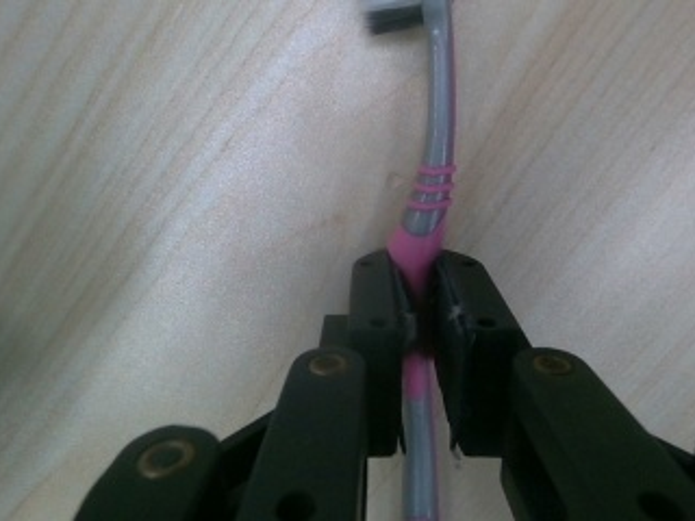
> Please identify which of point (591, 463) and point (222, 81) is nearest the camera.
Point (591, 463)
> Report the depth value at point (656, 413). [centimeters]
Around 11.6 centimetres
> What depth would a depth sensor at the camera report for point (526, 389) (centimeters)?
Around 6.5 centimetres
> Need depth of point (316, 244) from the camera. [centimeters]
Around 10.7 centimetres
